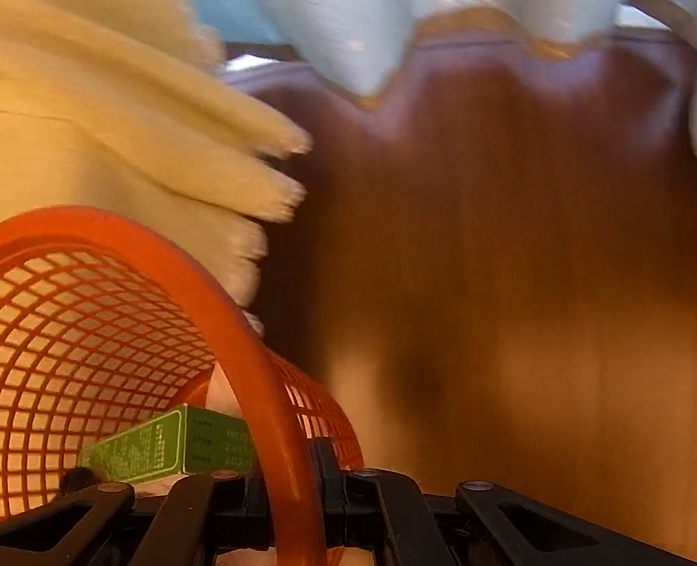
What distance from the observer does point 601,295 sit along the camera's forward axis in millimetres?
603

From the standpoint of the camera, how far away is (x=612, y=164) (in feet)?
2.03

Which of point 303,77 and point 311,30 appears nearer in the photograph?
point 311,30

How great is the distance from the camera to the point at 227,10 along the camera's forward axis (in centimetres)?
53.6

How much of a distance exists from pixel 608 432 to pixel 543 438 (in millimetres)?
91

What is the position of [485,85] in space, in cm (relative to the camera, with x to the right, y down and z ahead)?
(20.1, -28.4, 67.2)

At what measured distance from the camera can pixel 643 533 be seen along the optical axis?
1.777 feet

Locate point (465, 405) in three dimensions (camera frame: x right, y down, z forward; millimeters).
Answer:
(153, 154, 625)

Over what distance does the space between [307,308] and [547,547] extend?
2.042ft

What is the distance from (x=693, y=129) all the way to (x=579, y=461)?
1.536 ft

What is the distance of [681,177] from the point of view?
595 millimetres

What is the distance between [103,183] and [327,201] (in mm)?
378

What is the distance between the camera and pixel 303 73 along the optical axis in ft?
2.42

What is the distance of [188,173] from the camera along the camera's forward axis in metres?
0.43

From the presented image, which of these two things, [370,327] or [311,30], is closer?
[311,30]

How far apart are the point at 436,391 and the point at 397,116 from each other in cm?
38.2

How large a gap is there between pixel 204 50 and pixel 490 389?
1.722ft

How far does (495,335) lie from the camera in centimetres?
62.8

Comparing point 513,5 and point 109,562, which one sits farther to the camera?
point 513,5

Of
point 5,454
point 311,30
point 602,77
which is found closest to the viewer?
point 5,454

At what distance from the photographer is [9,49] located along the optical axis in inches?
10.75

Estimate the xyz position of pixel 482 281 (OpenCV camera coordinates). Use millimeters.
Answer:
(175, -4, 641)

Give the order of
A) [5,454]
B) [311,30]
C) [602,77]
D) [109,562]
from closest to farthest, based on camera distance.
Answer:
[109,562], [5,454], [311,30], [602,77]
